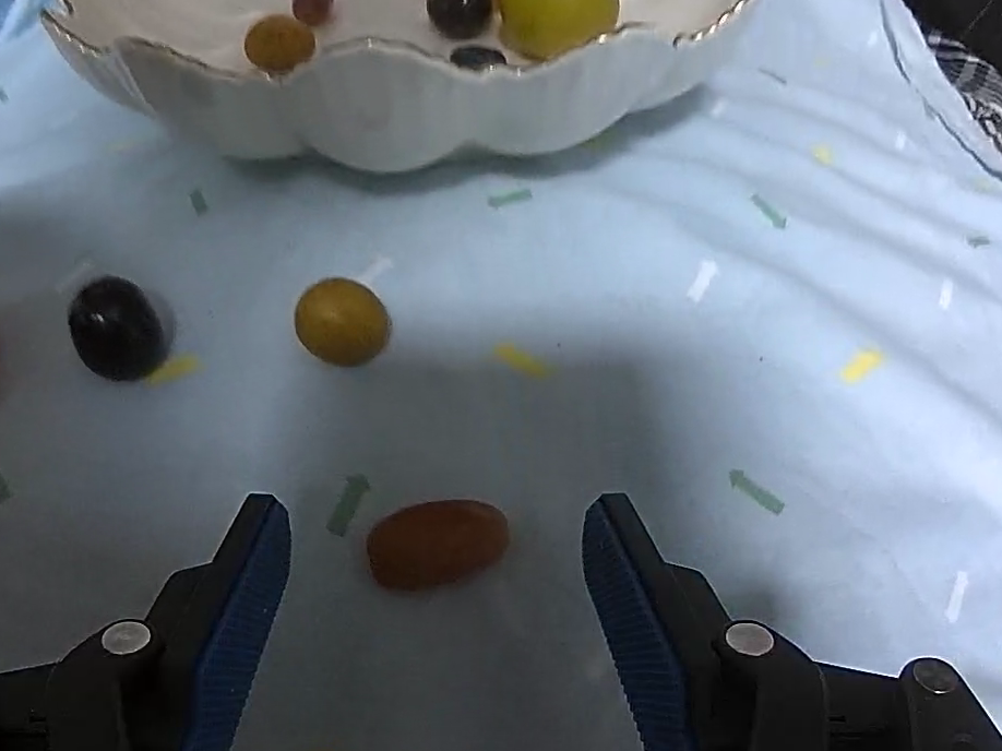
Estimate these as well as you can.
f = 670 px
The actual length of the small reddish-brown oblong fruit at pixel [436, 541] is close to 2.9 cm.
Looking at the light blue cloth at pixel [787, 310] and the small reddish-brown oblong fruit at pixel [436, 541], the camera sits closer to the small reddish-brown oblong fruit.
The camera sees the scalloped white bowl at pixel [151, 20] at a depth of 25.5 cm.
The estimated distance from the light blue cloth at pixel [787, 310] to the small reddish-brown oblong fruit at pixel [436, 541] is 12.4 cm.
